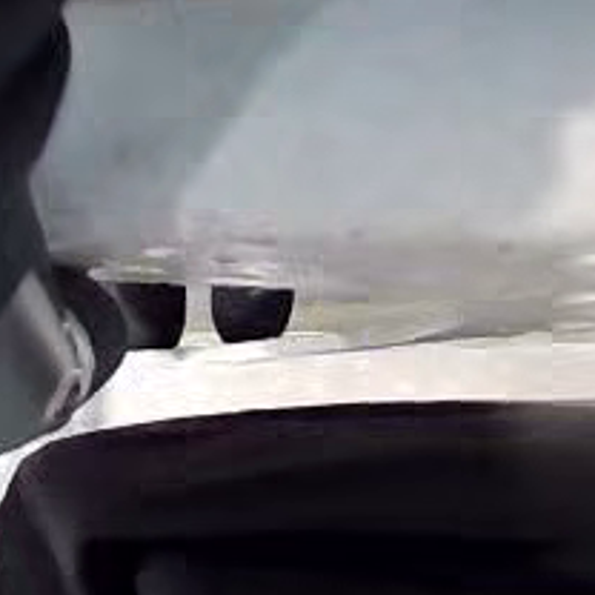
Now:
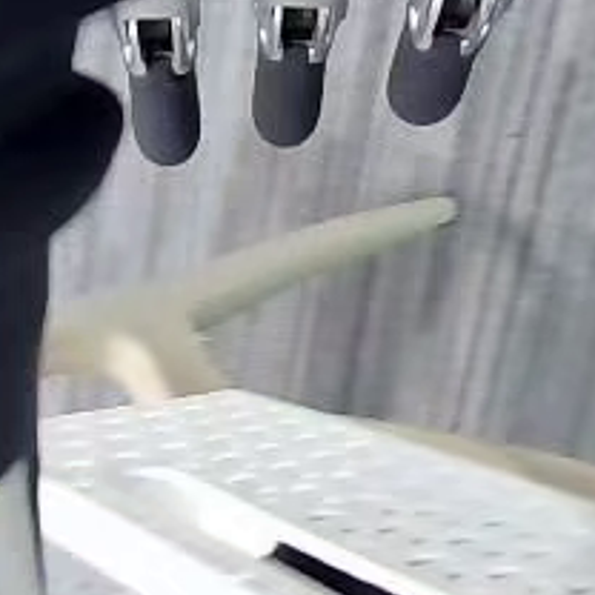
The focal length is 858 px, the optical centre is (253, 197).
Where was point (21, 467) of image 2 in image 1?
on the gripper
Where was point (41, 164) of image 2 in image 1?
on the gripper
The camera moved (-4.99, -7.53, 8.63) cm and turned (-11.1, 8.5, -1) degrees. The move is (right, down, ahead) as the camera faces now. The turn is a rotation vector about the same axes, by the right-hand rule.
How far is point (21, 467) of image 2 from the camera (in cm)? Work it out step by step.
Match in image 1: it moves with the camera, so can't triangulate
Estimated depth ≈ 7.4 cm
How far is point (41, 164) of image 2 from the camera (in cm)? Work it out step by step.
Match in image 1: it moves with the camera, so can't triangulate
Estimated depth ≈ 6.2 cm
